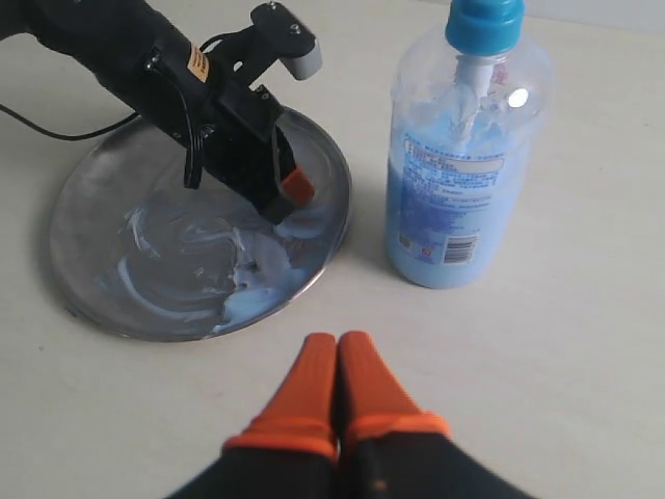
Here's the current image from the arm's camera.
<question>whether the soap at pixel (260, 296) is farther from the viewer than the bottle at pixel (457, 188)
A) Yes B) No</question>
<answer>A) Yes</answer>
